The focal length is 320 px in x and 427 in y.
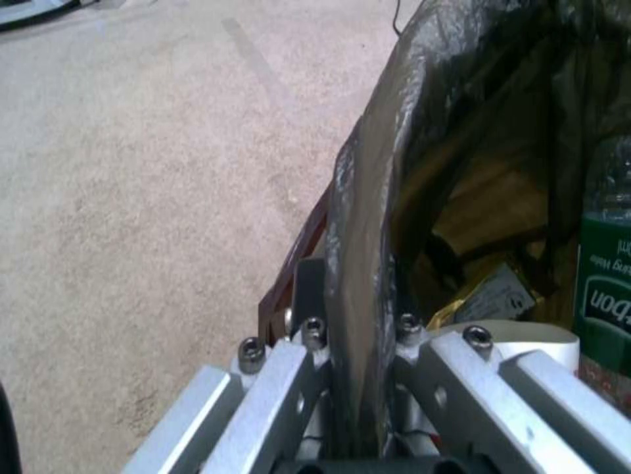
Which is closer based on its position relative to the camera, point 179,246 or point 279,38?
point 179,246

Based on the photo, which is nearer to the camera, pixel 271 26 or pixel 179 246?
pixel 179 246

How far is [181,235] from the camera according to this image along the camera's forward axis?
513 mm

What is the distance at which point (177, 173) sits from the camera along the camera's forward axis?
595 millimetres

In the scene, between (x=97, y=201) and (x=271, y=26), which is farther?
(x=271, y=26)

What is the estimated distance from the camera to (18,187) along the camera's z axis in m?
0.57

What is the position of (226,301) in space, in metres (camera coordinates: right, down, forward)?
(-0.123, 0.066, 0.447)

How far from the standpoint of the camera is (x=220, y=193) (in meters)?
0.57

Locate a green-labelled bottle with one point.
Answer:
(605, 297)

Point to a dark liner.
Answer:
(369, 198)

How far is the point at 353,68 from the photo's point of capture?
2.665 feet

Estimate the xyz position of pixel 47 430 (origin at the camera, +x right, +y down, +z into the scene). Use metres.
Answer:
(-0.294, 0.159, 0.352)

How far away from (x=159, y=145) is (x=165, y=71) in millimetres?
253

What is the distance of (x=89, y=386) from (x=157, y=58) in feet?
2.29

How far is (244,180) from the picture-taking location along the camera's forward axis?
1.927 feet

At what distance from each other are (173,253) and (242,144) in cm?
22.9

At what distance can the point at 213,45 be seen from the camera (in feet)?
2.92

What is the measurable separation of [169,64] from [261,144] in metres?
0.39

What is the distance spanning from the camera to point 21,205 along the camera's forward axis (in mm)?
550
